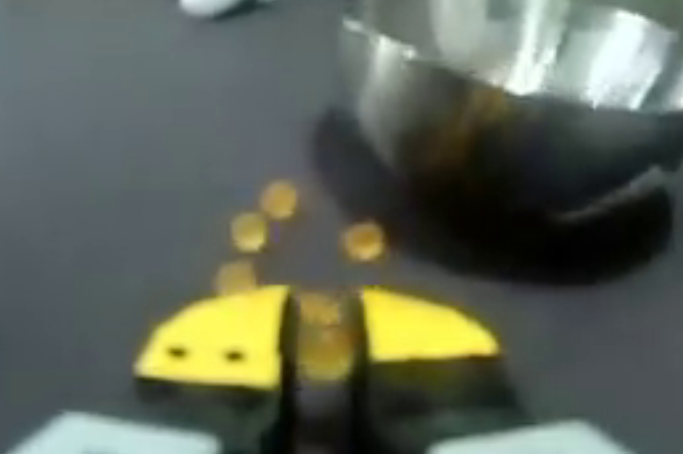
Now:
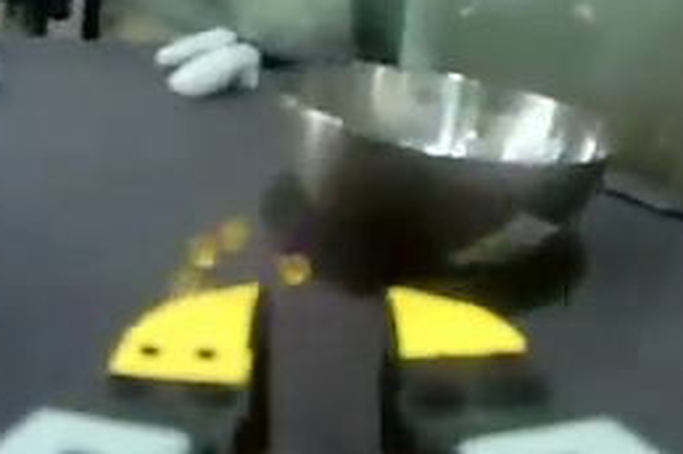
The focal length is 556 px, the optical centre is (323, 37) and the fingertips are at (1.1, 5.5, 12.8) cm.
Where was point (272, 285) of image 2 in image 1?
[318, 276]
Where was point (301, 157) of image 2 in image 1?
[364, 92]
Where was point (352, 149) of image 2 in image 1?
[433, 84]
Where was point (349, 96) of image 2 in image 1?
[412, 15]
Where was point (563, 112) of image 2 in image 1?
[658, 35]
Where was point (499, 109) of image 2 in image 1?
[581, 25]
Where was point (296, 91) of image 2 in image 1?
[356, 12]
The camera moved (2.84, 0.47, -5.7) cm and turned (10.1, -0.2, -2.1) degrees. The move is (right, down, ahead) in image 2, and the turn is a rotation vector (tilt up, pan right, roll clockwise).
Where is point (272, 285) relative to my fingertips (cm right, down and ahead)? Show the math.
Same point in image 1: (318, 276)
Lens distortion: too large to triangulate
Depth by eye ≈ 25.2 cm
Right of the camera ≈ -2.5 cm
Down from the camera ≈ 12.1 cm
From the fingertips = (right, down, depth) − fingertips = (-2.5, 12.1, 25.2) − (1.1, 5.5, 12.8) = (-3.6, 6.6, 12.4) cm
If I closed now, would that point be between the fingertips? no
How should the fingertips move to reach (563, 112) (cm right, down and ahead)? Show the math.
Same point in image 1: (658, 35)
Lens distortion: too large to triangulate
Depth by eye ≈ 34.4 cm
Right of the camera ≈ 15.9 cm
Down from the camera ≈ 4.9 cm
From the fingertips = (right, down, depth) − fingertips = (15.9, 4.9, 34.4) − (1.1, 5.5, 12.8) = (14.8, -0.6, 21.6) cm
If I closed now, would that point be between the fingertips? no
